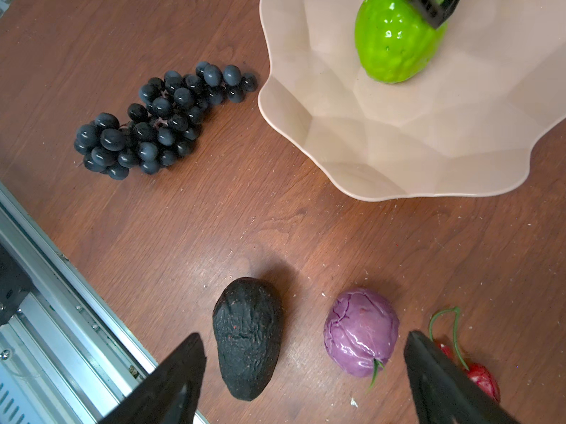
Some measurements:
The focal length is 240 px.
Q: How far would my fingertips travel in a straight line to get to the small purple fruit at (x=361, y=332)? (in cm) Digits only.
A: 9.4
Q: How far would my fingertips travel in a straight line to get to the black avocado at (x=248, y=336)? (in cm) Digits only.
A: 10.6
